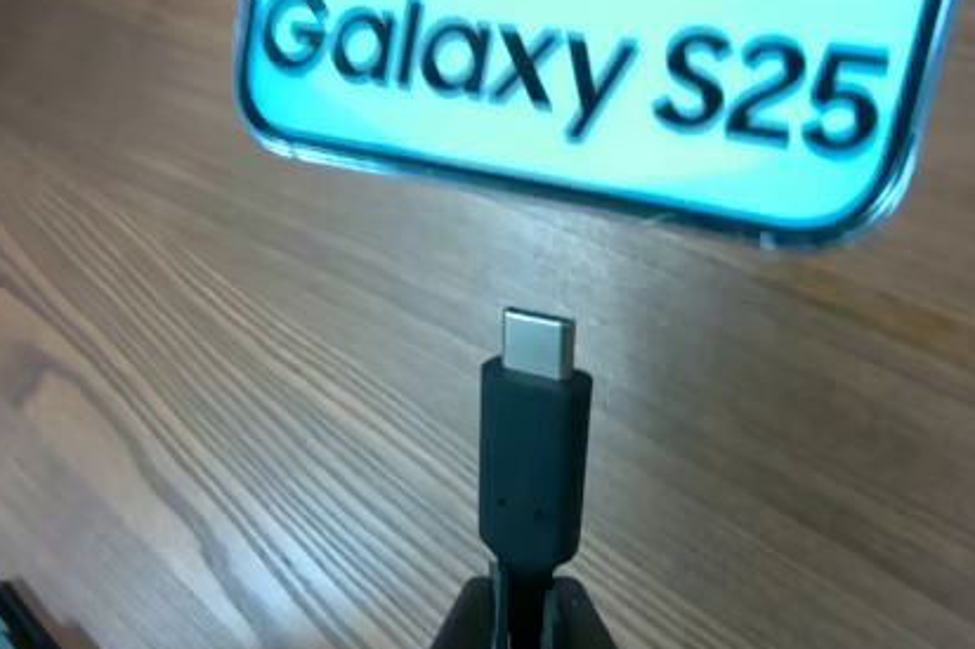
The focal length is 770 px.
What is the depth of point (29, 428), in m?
0.49
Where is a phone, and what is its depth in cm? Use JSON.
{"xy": [662, 62], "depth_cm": 6.9}
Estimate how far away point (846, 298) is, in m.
0.29
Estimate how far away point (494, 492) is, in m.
0.09
